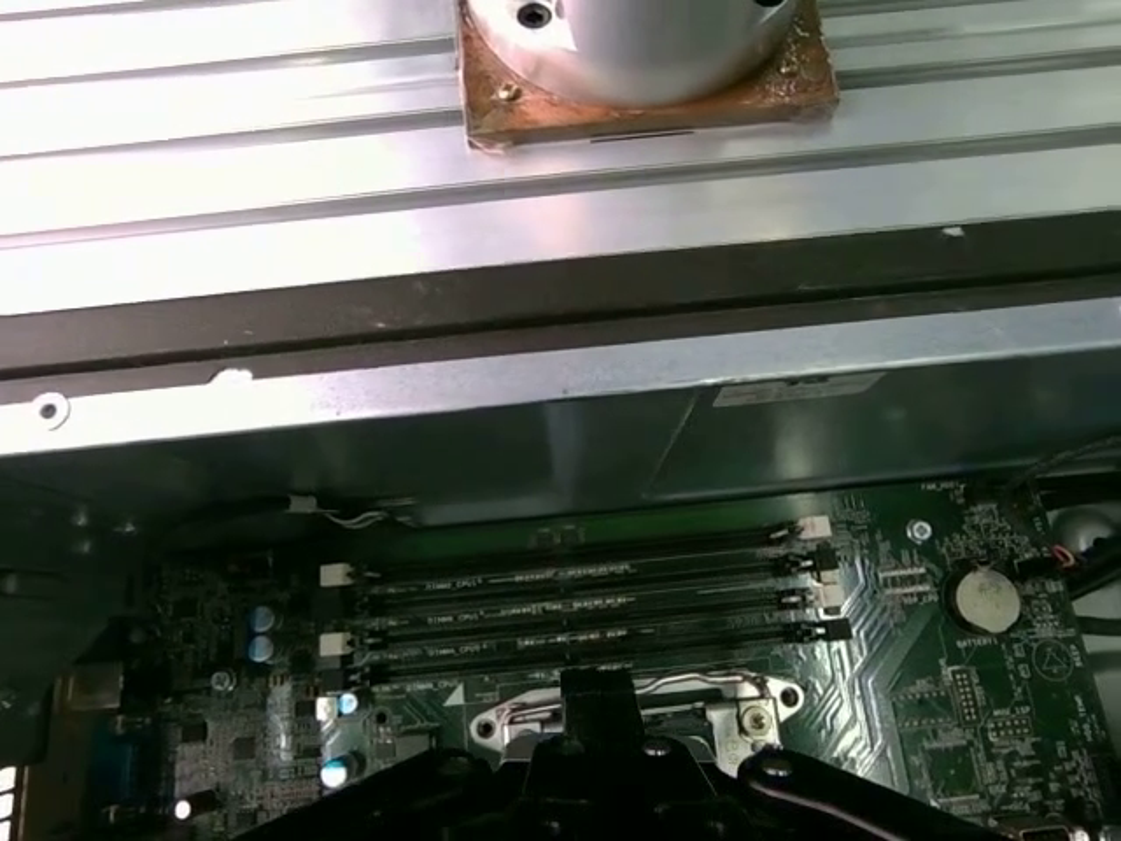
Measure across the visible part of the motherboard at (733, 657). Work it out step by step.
Actual size: about 29.5 cm
Endpoints: (146, 669), (1083, 650)
Size in pixels = sqrt((1083 - 146)^2 + (669 - 650)^2) = 937 px
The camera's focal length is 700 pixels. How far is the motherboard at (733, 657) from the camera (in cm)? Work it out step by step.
Distance from the camera = focal length * actual size / size in pixels = 700 * 29.5 / 937 = 22.0 cm
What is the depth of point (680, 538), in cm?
22.7
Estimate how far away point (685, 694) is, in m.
0.21
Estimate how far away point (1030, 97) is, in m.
0.29
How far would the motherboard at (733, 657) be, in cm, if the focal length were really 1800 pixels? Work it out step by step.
Distance from the camera = focal length * actual size / size in pixels = 1800 * 29.5 / 937 = 56.7 cm
